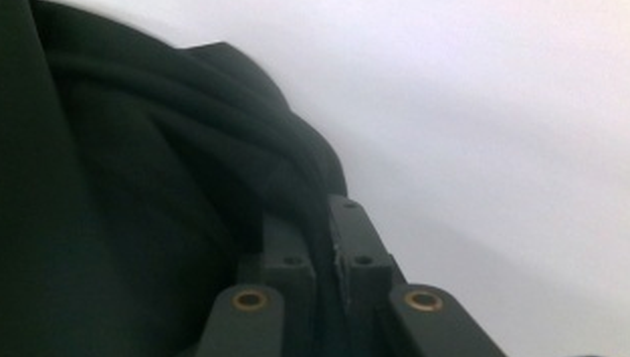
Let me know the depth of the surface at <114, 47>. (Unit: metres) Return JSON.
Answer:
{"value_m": 0.159}
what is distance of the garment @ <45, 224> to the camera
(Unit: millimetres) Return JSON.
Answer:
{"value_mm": 122}
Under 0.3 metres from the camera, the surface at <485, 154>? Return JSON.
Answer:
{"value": true}
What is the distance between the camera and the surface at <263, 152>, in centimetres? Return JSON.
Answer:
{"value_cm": 12.5}
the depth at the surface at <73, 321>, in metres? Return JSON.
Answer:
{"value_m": 0.104}
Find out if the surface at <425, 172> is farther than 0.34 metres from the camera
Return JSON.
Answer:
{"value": false}
